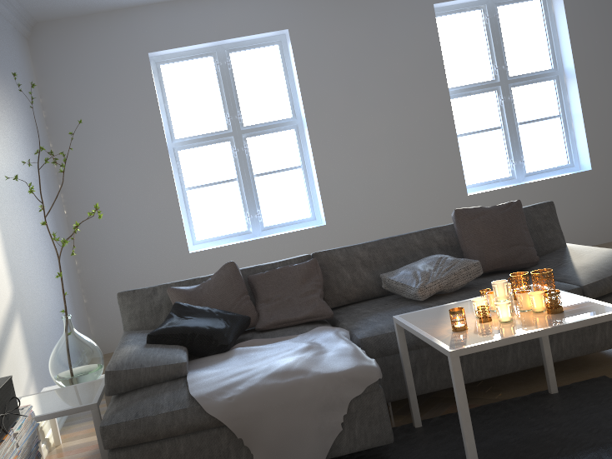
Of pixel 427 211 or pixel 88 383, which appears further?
pixel 427 211

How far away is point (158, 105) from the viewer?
20.2ft

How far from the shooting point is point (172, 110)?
253 inches

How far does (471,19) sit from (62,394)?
5095mm

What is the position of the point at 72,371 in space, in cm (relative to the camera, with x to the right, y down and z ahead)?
(-116, 70, 366)

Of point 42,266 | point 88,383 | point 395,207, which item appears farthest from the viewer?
point 395,207

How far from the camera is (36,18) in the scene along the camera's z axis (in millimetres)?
5832

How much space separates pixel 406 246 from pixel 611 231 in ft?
11.4

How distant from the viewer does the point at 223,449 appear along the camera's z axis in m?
2.79

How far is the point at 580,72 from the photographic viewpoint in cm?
673

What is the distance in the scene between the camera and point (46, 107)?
6.02m

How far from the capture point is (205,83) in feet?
21.2

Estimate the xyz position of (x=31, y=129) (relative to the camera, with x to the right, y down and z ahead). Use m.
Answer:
(-2.02, -0.73, 5.38)

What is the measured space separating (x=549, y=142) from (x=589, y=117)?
42cm

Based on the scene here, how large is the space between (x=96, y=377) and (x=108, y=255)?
2.54 m

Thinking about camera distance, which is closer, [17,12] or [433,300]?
[433,300]

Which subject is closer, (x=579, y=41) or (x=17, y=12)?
(x=17, y=12)

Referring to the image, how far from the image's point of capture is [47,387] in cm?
397

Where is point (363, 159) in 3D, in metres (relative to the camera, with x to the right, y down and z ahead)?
(0.50, -0.61, 6.46)

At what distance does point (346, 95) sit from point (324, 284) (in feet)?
8.96

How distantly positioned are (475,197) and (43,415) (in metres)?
4.54

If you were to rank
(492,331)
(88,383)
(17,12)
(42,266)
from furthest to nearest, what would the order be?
(17,12) → (42,266) → (88,383) → (492,331)

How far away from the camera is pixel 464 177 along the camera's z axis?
260 inches
